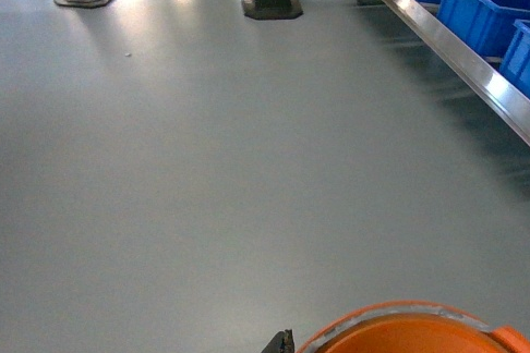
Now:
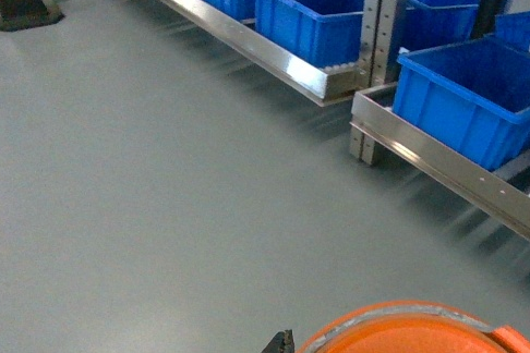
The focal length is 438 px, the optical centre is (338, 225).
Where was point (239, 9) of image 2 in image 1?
[486, 44]
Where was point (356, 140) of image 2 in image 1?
out of view
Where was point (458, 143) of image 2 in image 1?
out of view
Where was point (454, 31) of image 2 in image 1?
out of view
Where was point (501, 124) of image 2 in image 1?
out of view
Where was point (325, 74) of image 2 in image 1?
out of view
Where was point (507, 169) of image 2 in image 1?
out of view
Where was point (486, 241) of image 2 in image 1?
out of view
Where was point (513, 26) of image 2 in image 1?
out of view
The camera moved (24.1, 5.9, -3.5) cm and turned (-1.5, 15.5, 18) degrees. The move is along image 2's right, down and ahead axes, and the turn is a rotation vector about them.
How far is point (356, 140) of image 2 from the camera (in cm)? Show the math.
Same point in image 1: out of view, so can't triangulate
Depth by eye ≈ 157.9 cm
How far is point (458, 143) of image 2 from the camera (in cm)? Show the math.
Same point in image 1: out of view, so can't triangulate
Depth by eye ≈ 109.1 cm
